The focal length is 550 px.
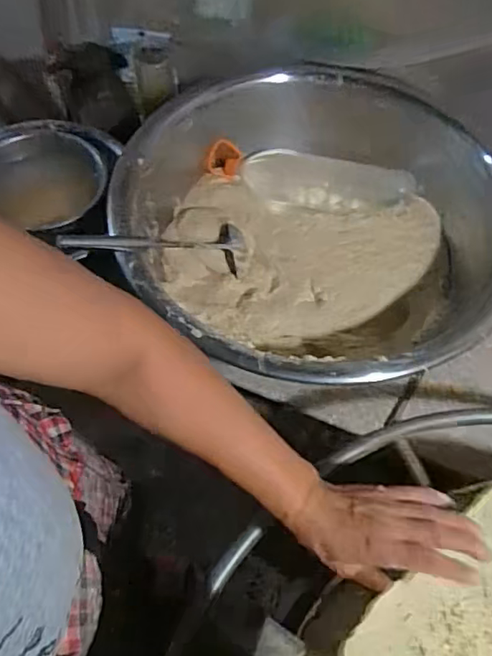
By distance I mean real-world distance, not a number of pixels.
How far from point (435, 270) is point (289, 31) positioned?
524mm

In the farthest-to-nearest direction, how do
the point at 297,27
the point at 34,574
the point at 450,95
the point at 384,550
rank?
the point at 297,27
the point at 450,95
the point at 384,550
the point at 34,574

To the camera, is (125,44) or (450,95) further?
(125,44)

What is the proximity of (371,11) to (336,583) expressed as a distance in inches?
36.10

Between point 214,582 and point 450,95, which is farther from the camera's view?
point 450,95

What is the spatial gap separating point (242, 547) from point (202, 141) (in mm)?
734

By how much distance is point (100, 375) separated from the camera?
38.5 centimetres

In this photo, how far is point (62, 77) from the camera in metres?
0.966

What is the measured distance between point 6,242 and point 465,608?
472mm

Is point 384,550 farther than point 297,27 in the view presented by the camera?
No

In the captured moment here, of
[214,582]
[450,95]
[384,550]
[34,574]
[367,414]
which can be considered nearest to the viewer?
[34,574]

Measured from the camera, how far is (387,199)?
0.959 metres

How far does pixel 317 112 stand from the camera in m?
0.998

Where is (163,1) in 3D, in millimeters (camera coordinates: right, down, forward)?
(-153, -605, 1030)

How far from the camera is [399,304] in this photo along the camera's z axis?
0.892 meters

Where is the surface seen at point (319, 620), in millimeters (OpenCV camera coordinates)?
(66, 262, 486)

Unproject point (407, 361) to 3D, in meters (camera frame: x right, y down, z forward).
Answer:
(0.195, 0.041, 0.667)

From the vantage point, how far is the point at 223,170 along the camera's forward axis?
1.000m

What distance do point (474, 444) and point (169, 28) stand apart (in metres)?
0.921

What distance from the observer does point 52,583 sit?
277 millimetres

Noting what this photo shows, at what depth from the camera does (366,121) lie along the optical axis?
982mm

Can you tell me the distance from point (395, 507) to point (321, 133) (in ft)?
2.436

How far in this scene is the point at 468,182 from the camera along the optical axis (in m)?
0.976
